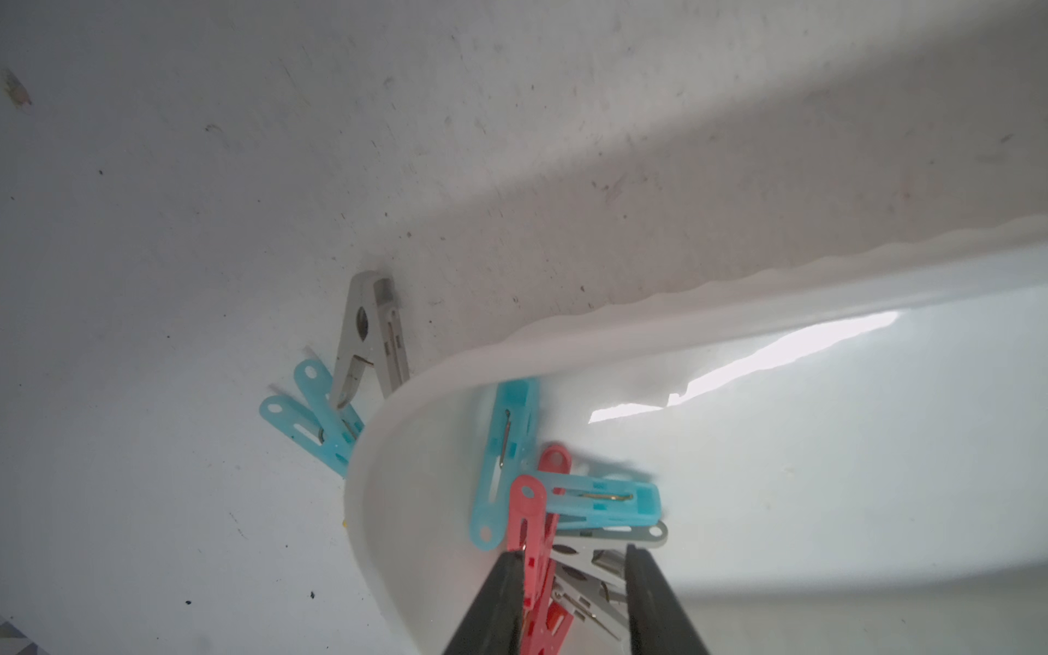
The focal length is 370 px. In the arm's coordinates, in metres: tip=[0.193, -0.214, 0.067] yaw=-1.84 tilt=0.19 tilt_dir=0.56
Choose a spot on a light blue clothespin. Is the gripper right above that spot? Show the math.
Light blue clothespin: pixel (514, 415)
Spot straight below the gripper: (564, 430)
Error right in the image ~ -0.016 m
Error up in the image ~ 0.014 m
Image right, in the arm's axes = (cos(yaw), sin(yaw)) = (cos(-1.84), sin(-1.84)) = (-0.266, -0.964)
Image up, in the arm's axes = (-sin(yaw), cos(yaw)) = (0.964, -0.266)
Move = error right * image right + error up * image up = -0.016 * (-0.266, -0.964) + 0.014 * (0.964, -0.266) = (0.018, 0.012) m
New position = tip + move = (0.193, -0.214) + (0.018, 0.012) = (0.211, -0.202) m
Distance to move = sqrt(0.018**2 + 0.012**2) = 0.022 m
Lined up (within 0.02 m)? 0.022 >= 0.02, so no
